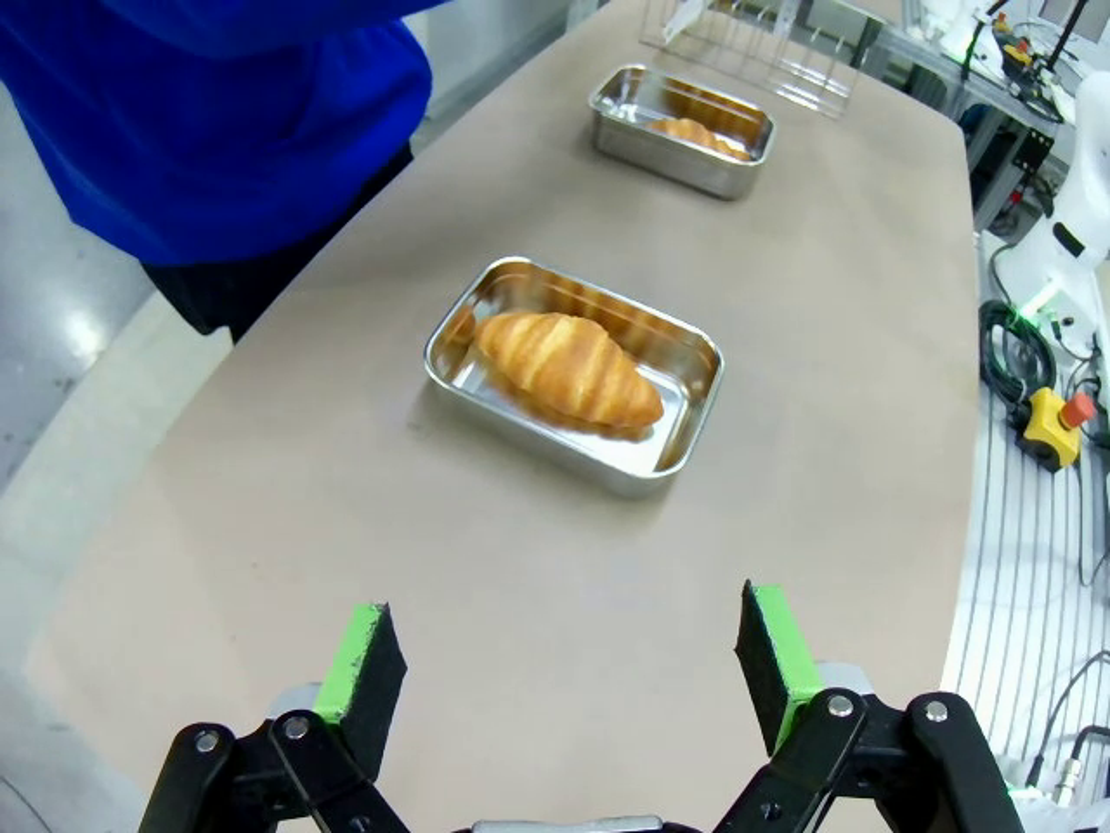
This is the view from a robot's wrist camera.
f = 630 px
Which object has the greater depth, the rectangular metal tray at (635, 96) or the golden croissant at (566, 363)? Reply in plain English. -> Of the rectangular metal tray at (635, 96) and the golden croissant at (566, 363), the one sitting further away is the rectangular metal tray.
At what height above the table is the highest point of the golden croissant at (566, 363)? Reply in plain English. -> Measured up from the table, the highest point of the golden croissant at (566, 363) is at 4.4 centimeters.
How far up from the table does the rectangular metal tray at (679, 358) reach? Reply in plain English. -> In this pose, the height of the rectangular metal tray at (679, 358) is 4.9 centimeters.
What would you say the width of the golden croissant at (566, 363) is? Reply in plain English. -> From the image, the width of the golden croissant at (566, 363) is estimated at 6.7 centimeters.
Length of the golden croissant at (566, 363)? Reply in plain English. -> The real-world length of the golden croissant at (566, 363) comes to approximately 11.6 centimeters.
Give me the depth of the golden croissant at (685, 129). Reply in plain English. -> The golden croissant at (685, 129) appears at a camera distance of 58.5 centimeters.
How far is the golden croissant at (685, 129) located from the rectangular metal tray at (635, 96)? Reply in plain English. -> Between the golden croissant at (685, 129) and the rectangular metal tray at (635, 96), the distance is 11.1 centimeters.
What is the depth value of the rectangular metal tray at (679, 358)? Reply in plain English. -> In camera coordinates, the rectangular metal tray at (679, 358) has a depth of 45.2 centimeters.
